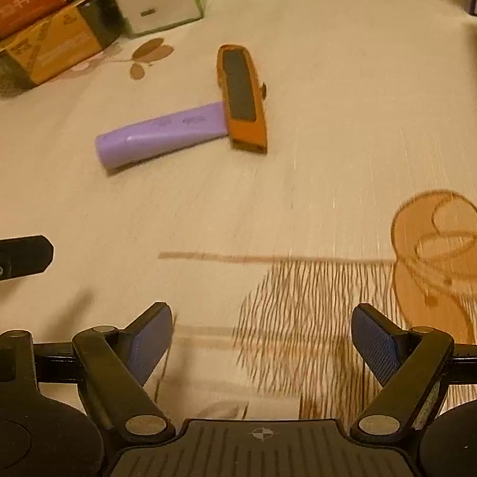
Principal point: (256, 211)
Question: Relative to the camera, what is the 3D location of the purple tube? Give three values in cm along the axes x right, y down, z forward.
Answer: -9.7, -5.6, 29.3

